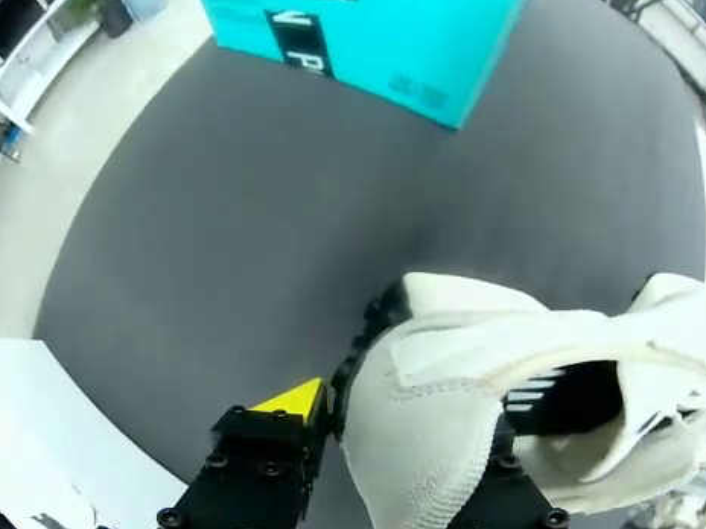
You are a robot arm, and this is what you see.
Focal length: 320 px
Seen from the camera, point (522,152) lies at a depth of 10 inches.
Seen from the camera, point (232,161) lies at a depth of 10 inches.
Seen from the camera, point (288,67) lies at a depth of 11 inches.
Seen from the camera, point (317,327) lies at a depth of 9 inches.
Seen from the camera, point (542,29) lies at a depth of 12 inches.
